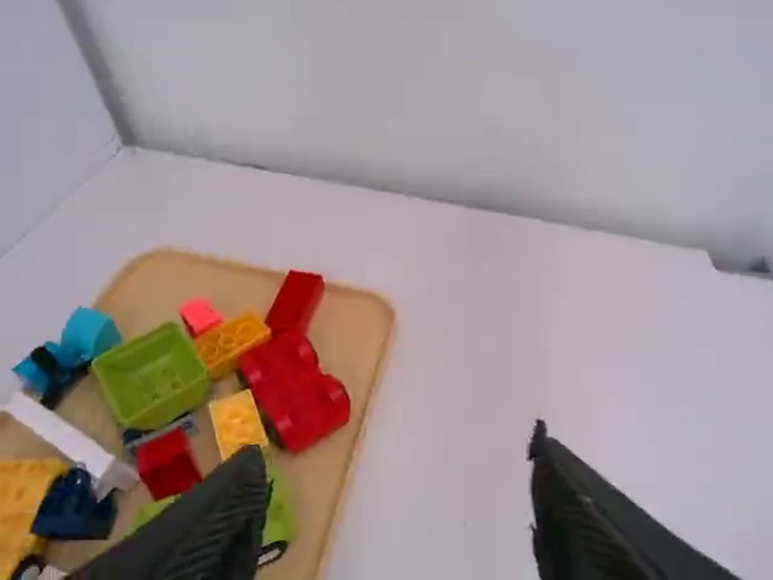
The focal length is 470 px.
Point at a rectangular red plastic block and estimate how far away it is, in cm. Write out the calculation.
Position in the image: (297, 302)
Edge pixels: (276, 297), (313, 314)
Span in the image = sqrt((313 - 276)**2 + (314 - 297)**2) = 41 px
Actual span ~ 3.6 cm
Depth = focal length * actual span / span in the image = 470 * 3.6 / 41 = 41.3 cm
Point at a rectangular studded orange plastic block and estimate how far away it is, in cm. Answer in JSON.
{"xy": [231, 346], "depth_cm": 38.3}
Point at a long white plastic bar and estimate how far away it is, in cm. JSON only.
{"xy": [59, 435], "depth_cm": 31.1}
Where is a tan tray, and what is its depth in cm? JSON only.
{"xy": [358, 332], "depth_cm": 42.4}
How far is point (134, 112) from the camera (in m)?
0.594
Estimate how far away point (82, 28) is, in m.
0.525
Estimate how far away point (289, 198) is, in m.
0.549
